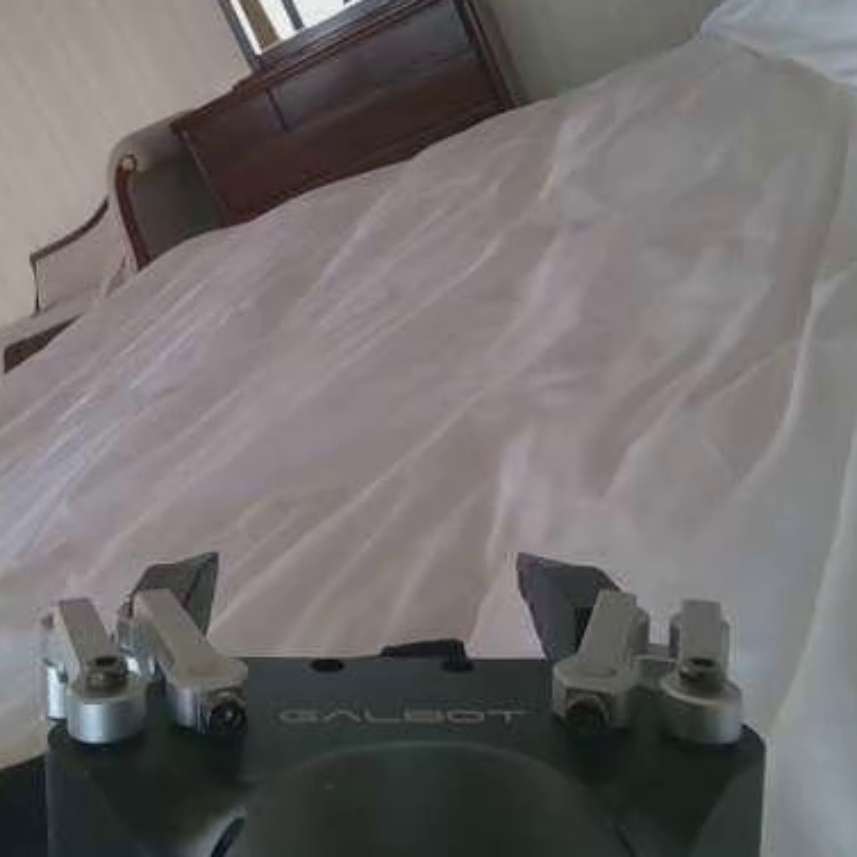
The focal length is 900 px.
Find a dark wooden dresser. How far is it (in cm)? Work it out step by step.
Position in the image: (408, 76)
Endpoints: (200, 174), (489, 36)
Span in the image = √((489 - 200)² + (174 - 36)²) = 320 px
Real span ≈ 113.9 cm
Distance = focal length × real span / span in the image = 900 × 113.9 / 320 = 320.3 cm
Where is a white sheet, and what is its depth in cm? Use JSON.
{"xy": [710, 323], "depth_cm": 49.9}
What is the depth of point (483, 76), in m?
2.929
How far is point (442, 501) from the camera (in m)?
0.478
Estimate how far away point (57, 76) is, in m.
3.778
